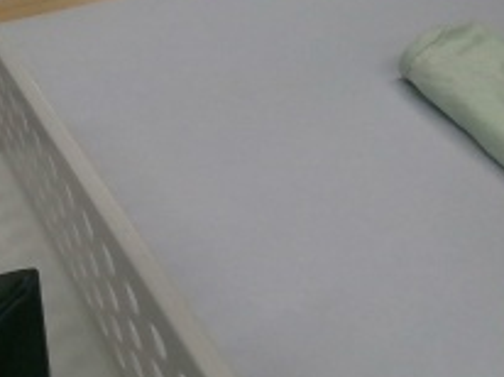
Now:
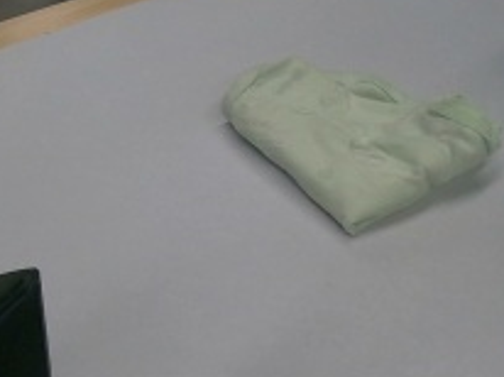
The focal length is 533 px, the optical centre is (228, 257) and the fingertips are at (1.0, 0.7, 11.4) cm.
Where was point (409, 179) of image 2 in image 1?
out of view
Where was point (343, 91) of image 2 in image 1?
out of view
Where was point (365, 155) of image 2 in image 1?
out of view
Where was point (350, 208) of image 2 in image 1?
out of view
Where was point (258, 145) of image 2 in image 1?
[436, 101]
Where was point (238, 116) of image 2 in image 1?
[419, 71]
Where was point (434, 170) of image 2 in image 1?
out of view
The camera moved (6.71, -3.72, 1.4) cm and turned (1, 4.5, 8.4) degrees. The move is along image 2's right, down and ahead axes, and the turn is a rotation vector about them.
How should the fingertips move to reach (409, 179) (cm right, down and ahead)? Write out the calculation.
Match in image 1: out of view, so can't triangulate
Estimated depth ≈ 27.2 cm
Right of the camera = (x − centre x) × depth / focal length = (409 − 228) × 27.2 / 533 = 9.2 cm
Down from the camera = (y − centre y) × depth / focal length = (179 − 257) × 27.2 / 533 = -4.0 cm
From the fingertips = (right, down, depth) − fingertips = (9.2, -4.0, 27.2) − (1.0, 0.7, 11.4) = (8.2, -4.7, 15.8) cm
Would closing now pinch that exact spot? no
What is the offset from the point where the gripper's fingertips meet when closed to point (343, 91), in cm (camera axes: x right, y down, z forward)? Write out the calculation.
Match in image 1: out of view, so can't triangulate
Estimated depth ≈ 33.7 cm
Right of the camera = (x − centre x) × depth / focal length = (343 − 228) × 33.7 / 533 = 7.3 cm
Down from the camera = (y − centre y) × depth / focal length = (91 − 257) × 33.7 / 533 = -10.5 cm
From the fingertips = (right, down, depth) − fingertips = (7.3, -10.5, 33.7) − (1.0, 0.7, 11.4) = (6.3, -11.2, 22.3) cm
Would closing now pinch that exact spot? no
